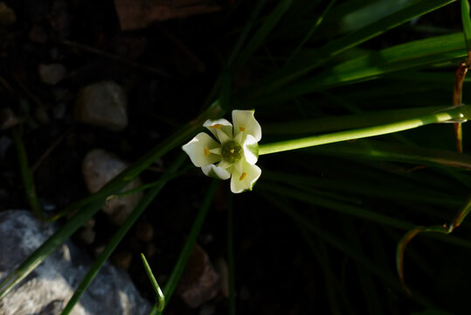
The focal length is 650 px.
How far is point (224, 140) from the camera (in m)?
0.19
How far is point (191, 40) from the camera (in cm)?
26.0
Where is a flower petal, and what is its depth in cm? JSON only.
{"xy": [202, 150], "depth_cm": 18.2}
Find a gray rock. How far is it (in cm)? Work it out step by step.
Location: (102, 175)
Edges: (91, 150), (128, 213)
Size in the image = √((128 − 91)² + (213 − 150)²) = 73 px
Actual size ≈ 2.7 cm
Distance = focal length × actual size ÷ size in the image = 650 × 2.7 ÷ 73 = 24.0 cm
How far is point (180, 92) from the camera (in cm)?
26.0
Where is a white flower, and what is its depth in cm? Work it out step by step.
Location: (229, 150)
Edges: (232, 110), (234, 192)
Size in the image = √((234 − 232)² + (192 − 110)²) = 82 px
Actual size ≈ 2.2 cm
Distance = focal length × actual size ÷ size in the image = 650 × 2.2 ÷ 82 = 17.4 cm
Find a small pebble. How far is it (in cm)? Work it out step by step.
Location: (102, 106)
Edges: (77, 98), (127, 114)
Size in the image = √((127 − 77)² + (114 − 98)²) = 52 px
Actual size ≈ 1.9 cm
Distance = focal length × actual size ÷ size in the image = 650 × 1.9 ÷ 52 = 23.8 cm
